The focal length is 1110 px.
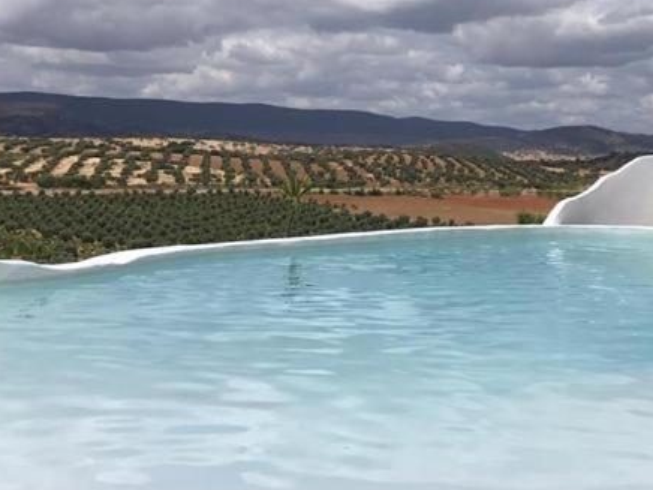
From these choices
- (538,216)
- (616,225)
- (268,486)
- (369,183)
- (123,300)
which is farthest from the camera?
(369,183)

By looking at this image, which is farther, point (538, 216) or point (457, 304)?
point (538, 216)

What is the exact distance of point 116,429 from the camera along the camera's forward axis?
722 cm

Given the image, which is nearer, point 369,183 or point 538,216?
point 538,216

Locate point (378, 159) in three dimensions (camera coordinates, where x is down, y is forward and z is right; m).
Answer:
(-5.08, 65.33, 3.08)

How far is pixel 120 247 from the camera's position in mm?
22232

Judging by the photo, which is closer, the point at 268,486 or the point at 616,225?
the point at 268,486

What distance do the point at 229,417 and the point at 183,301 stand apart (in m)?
5.65

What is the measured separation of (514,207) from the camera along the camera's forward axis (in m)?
37.0

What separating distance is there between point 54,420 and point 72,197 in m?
26.9

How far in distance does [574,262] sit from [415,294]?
4964mm

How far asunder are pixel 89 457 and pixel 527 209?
31101mm

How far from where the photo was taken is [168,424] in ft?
24.1

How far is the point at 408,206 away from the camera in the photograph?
36680 mm

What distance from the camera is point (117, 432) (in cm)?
714

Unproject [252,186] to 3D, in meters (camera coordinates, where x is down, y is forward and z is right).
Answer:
(-2.29, 43.06, -2.88)

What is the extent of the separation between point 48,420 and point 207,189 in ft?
107

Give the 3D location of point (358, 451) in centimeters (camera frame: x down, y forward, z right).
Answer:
(124, 677, 20)

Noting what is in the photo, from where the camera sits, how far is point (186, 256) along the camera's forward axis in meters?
17.4

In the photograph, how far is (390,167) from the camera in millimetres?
60022

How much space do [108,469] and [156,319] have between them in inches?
217

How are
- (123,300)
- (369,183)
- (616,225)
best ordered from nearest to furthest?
(123,300) < (616,225) < (369,183)

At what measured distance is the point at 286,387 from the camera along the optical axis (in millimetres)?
8571
